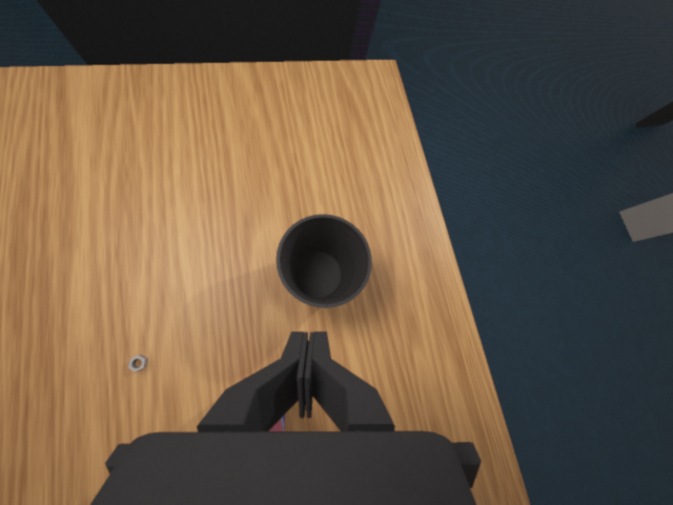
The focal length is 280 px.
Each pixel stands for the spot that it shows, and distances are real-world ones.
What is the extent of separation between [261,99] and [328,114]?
8.8cm

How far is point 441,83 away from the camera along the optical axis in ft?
5.495

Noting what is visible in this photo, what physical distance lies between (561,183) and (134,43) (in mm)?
2025

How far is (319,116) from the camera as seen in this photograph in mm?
361

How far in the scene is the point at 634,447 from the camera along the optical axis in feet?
4.221

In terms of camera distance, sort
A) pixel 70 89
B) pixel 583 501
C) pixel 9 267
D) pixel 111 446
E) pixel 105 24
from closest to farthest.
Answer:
pixel 111 446 → pixel 9 267 → pixel 70 89 → pixel 105 24 → pixel 583 501

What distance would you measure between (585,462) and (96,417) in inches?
72.23

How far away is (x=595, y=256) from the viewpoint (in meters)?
1.528

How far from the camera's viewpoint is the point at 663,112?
1.712 metres

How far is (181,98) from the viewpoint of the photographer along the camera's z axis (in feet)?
1.107

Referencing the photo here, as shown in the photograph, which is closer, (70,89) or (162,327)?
(162,327)

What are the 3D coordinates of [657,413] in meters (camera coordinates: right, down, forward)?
(1.568, 0.788, 1.347)

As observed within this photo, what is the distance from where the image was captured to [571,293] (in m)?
1.445

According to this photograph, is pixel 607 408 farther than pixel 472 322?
Yes

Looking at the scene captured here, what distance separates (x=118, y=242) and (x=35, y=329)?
4.01 inches

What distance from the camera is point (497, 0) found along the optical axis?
6.419ft

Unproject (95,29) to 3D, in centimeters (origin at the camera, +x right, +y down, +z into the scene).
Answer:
(-42.0, -38.7, 48.0)

